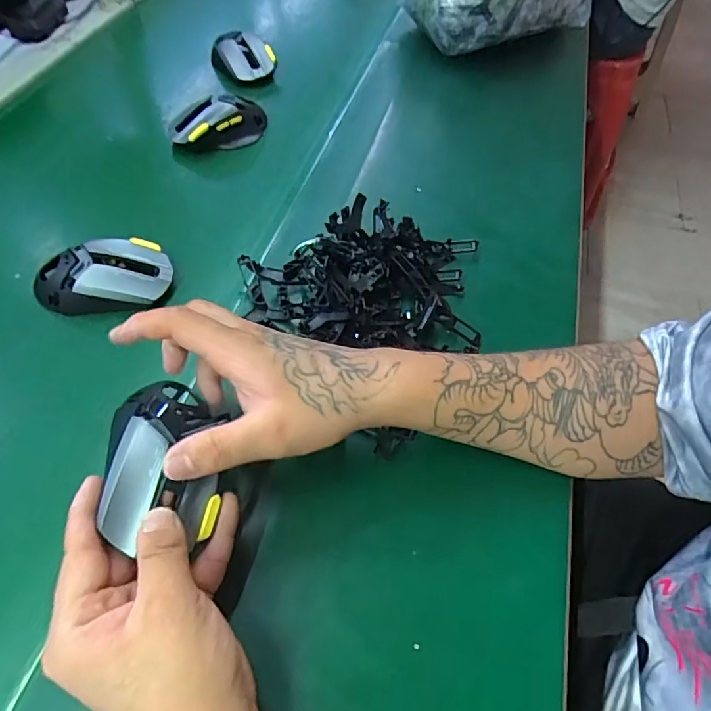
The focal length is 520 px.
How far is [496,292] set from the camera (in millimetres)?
501

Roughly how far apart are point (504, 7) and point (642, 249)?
109.2cm

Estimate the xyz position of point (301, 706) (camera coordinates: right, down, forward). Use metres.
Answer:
(-0.030, 0.199, 0.296)

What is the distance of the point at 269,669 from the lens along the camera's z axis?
1.000ft

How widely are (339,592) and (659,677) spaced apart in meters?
0.201

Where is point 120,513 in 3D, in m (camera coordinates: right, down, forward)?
(-0.129, 0.087, 0.286)

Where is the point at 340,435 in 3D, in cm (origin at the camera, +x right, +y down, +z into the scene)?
(-0.9, 4.8, 31.4)

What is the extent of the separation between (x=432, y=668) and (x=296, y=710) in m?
0.084

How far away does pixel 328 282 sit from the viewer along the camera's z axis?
433mm

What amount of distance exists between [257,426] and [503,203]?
0.427 m

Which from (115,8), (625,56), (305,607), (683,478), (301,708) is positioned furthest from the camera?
(625,56)

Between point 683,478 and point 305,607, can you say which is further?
point 683,478

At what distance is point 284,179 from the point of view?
583 millimetres

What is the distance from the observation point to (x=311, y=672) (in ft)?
1.009

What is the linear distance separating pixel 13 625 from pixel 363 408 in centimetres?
25.2

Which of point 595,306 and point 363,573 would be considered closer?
point 363,573

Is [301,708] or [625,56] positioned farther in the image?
[625,56]

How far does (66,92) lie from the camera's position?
0.808 metres

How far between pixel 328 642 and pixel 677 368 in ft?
0.931

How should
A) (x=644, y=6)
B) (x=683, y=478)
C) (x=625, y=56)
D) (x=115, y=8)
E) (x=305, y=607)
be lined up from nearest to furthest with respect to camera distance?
(x=305, y=607) < (x=683, y=478) < (x=115, y=8) < (x=644, y=6) < (x=625, y=56)

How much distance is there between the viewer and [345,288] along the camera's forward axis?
1.427ft

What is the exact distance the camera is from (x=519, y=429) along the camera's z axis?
0.350 metres

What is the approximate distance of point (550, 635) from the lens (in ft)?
1.083
